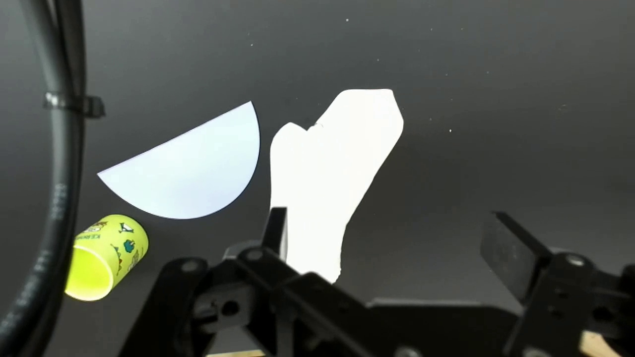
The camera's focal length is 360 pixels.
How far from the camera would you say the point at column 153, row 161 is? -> Approximately 52.0cm.
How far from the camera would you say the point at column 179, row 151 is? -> Approximately 51.1cm.
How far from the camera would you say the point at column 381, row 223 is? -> Approximately 53.0cm.
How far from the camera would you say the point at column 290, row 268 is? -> Approximately 10.8cm.
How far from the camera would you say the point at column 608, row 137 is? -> Approximately 46.6cm.
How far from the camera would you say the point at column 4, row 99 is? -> Approximately 50.3cm.
